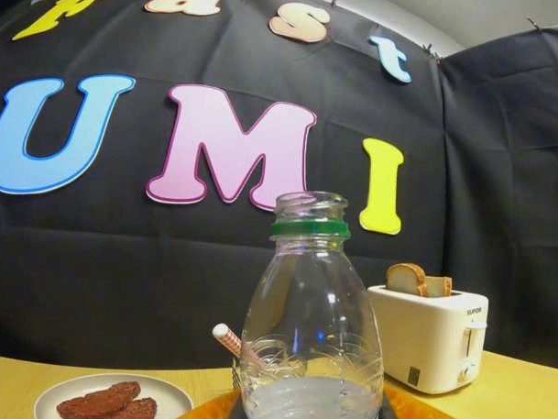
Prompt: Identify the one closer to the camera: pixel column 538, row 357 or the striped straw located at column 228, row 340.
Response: striped straw located at column 228, row 340

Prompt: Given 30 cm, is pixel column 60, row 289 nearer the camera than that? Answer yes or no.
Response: no

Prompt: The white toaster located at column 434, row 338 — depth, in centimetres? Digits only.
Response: 31.9

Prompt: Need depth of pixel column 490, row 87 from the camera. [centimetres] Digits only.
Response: 91.3

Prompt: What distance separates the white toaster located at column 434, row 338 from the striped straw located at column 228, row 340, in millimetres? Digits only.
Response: 273

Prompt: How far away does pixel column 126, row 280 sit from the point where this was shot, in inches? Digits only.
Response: 18.0

